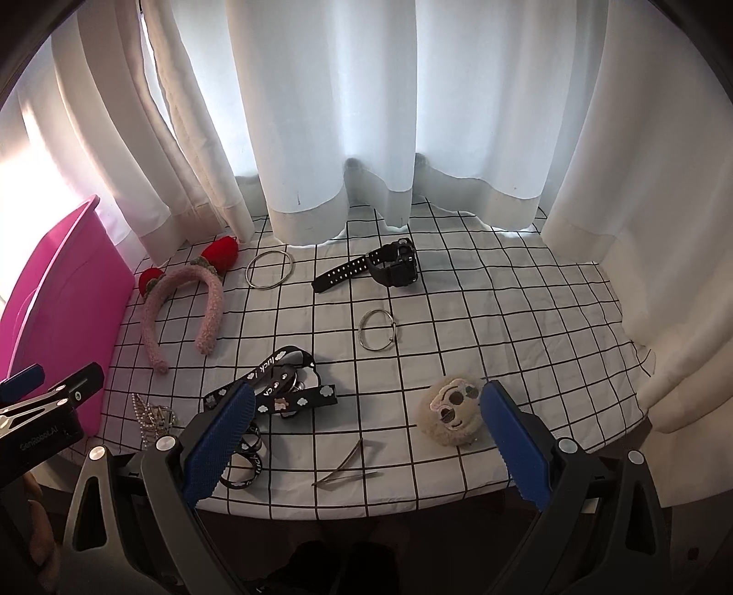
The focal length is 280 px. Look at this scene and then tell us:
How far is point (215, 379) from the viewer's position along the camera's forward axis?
0.303 metres

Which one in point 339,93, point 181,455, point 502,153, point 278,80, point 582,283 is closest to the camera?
point 181,455

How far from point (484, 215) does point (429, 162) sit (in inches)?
4.87

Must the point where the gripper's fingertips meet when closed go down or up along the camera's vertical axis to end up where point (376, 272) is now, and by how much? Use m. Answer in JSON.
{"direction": "up", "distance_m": 0.088}

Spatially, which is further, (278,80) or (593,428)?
(593,428)

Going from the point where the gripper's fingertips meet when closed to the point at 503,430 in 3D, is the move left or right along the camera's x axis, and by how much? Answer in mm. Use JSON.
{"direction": "right", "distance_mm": 47}

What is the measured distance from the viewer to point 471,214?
0.440 metres

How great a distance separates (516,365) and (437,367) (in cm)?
10.0

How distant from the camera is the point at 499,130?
296 millimetres

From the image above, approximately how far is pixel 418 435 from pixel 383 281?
183 mm

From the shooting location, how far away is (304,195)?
33.1 centimetres

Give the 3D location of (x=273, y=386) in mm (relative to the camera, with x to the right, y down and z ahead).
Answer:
(-102, 78, 290)

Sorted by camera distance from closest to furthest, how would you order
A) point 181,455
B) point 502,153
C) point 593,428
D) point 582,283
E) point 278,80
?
1. point 181,455
2. point 278,80
3. point 593,428
4. point 502,153
5. point 582,283

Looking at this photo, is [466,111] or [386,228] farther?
[386,228]

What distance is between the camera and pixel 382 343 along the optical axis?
323mm

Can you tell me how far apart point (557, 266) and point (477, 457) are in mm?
322

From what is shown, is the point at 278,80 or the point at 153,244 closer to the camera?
the point at 278,80

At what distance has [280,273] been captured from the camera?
38.8 centimetres

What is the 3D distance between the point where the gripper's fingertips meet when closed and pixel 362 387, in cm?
17.2

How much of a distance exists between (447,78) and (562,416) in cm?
44.0

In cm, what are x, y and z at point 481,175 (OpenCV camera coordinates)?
(17.5, -21.4, 37.0)

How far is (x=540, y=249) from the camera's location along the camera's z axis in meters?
0.395

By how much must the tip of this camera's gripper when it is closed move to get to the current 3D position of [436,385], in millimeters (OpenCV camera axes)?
(69, 34, 142)

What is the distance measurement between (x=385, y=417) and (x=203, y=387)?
0.725 feet

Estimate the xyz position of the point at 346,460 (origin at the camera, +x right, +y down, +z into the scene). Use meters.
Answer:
(-0.020, 0.145, 0.253)

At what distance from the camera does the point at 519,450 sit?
7.3 cm

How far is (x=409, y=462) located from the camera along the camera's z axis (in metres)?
0.250
